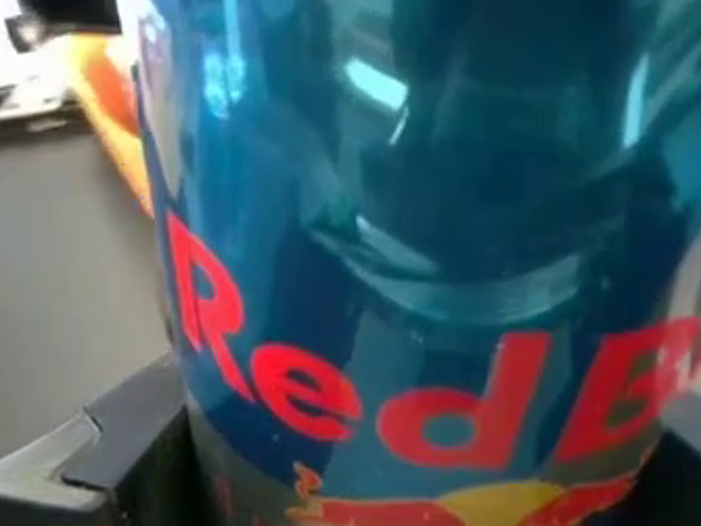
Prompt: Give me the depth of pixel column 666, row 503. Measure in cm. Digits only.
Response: 7.3

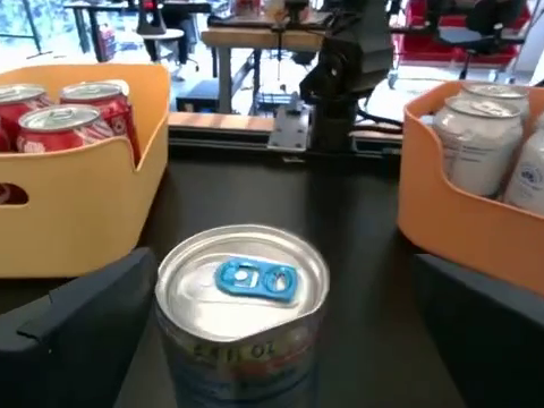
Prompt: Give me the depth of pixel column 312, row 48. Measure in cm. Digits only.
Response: 154.9

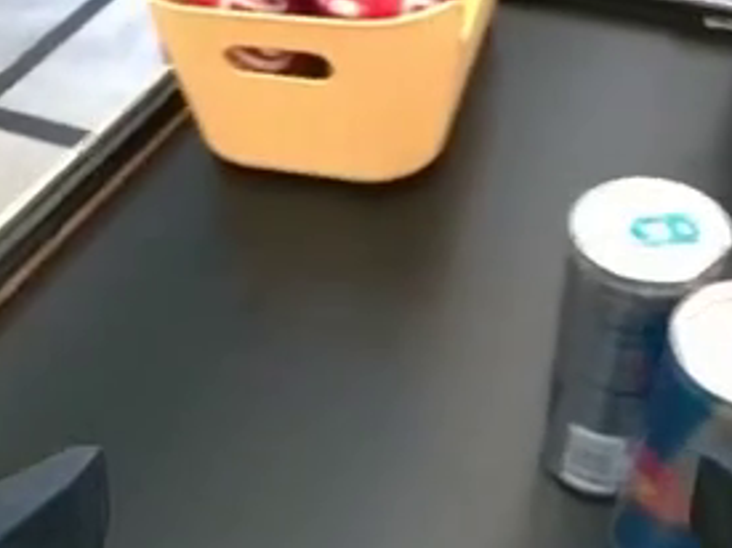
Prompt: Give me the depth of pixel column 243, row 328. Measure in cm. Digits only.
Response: 45.7

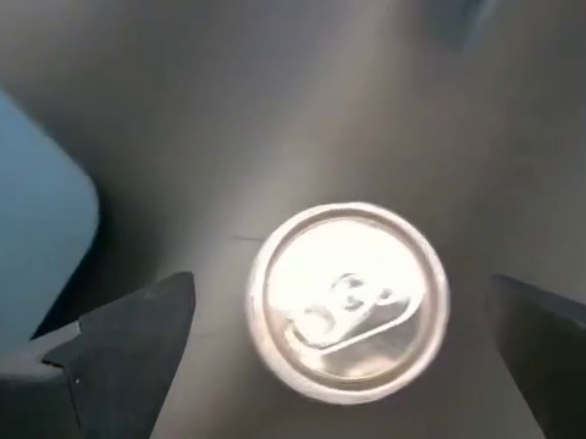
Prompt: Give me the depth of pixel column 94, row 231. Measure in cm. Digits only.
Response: 24.2

